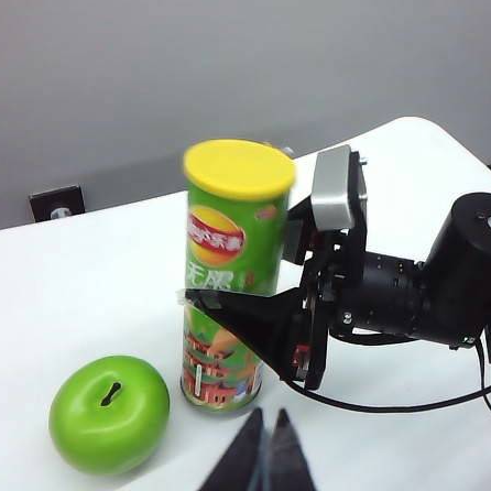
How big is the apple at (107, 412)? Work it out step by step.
Actual span ≈ 7.6 cm
Edge pixels: (72, 376), (149, 454)
Span in the image = √((149 − 72)² + (454 − 376)²) = 110 px
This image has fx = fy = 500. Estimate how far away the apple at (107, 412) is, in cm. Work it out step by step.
Depth = focal length × actual span / span in the image = 500 × 7.6 / 110 = 34.5 cm
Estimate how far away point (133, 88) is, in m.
0.851
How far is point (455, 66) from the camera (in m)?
1.291
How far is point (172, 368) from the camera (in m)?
0.438
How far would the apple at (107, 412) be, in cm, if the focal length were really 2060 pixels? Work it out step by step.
Depth = focal length × actual span / span in the image = 2060 × 7.6 / 110 = 142.3 cm
